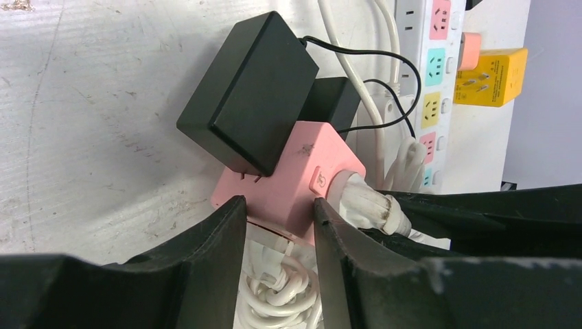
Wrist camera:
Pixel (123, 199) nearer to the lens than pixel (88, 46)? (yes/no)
No.
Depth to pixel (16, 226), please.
Its depth is about 5.6 inches.
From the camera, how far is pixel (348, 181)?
About 6.2 inches from the camera.
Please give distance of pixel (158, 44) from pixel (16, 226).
About 4.5 inches, straight-line.
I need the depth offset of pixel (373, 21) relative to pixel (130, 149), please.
3.8 inches more distance.
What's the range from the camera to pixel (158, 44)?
I'd say 6.3 inches.
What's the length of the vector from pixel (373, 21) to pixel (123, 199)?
My estimate is 9.5 inches.
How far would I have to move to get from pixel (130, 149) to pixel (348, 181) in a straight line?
I get 4.8 inches.
